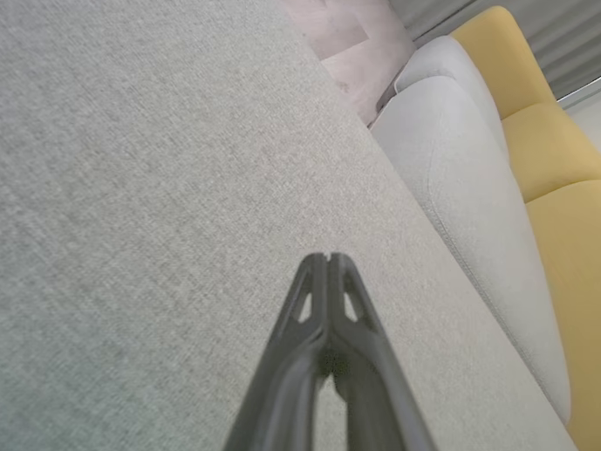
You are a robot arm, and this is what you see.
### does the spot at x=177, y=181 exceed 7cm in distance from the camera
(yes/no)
yes

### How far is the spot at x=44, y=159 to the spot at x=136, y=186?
3.0cm

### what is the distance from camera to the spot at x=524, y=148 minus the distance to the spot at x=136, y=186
184.4cm

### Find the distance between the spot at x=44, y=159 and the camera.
13.6cm

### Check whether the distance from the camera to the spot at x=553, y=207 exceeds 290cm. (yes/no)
no

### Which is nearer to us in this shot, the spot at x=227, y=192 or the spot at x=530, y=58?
the spot at x=227, y=192

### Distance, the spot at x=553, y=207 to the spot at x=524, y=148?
65.3cm

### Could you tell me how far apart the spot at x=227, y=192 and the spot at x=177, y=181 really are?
2.4cm

